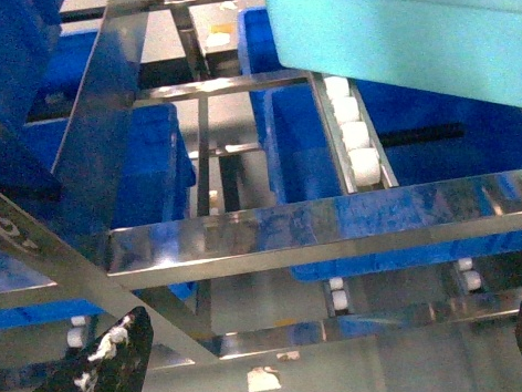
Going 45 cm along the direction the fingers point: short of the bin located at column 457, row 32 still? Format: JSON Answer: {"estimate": false}
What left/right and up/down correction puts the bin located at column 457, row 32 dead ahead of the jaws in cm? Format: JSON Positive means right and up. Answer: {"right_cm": 12, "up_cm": 1}
